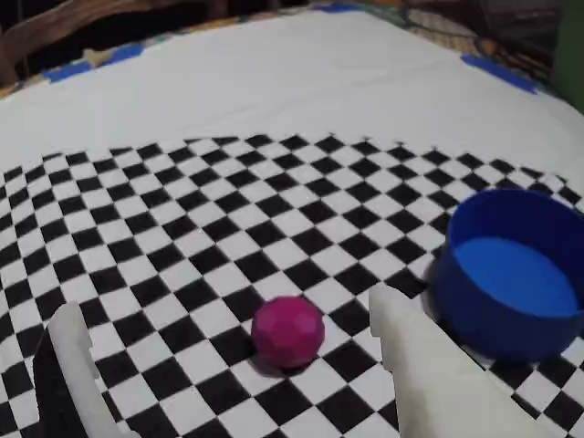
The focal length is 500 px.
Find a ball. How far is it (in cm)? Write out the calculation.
Location: (287, 330)
Opposite edges: (251, 333), (324, 333)
Apparent size = 324 - 251 = 73 px
Real size ~ 3.3 cm
Depth = focal length * real size / apparent size = 500 * 3.3 / 73 = 22.6 cm
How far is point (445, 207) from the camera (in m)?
0.340
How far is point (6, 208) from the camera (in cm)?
30.6
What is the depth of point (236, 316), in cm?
25.3
